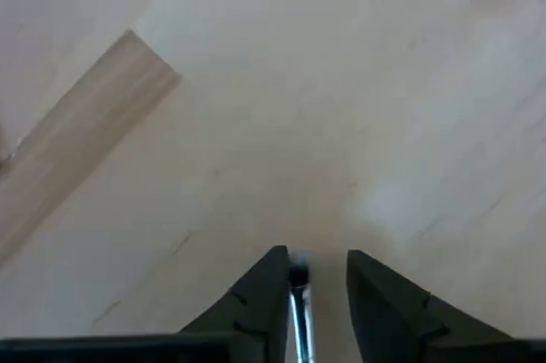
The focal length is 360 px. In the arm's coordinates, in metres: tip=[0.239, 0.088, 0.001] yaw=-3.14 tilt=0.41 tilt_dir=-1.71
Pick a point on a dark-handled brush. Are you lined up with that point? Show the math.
Dark-handled brush: pixel (300, 288)
Where the gripper would land: (320, 262)
Error right in the picture ≈ -0.007 m
Error up in the picture ≈ -0.008 m
Picture right, in the arm's axes = (cos(yaw), sin(yaw)) = (cos(-3.14), sin(-3.14)) = (-1.000, -0.002)
Picture up, in the arm's axes = (-sin(yaw), cos(yaw)) = (0.002, -1.000)
Move = error right · picture right + error up · picture up = -0.007 · (-1.000, -0.002) + (-0.008) · (0.002, -1.000) = (0.007, 0.008) m
Target = tip + move = (0.239, 0.088) + (0.007, 0.008) = (0.246, 0.096) m
Distance to move = √(0.007² + 0.008²) = 0.011 m
Lined up (within 0.02 m)? 0.011 < 0.02, so yes
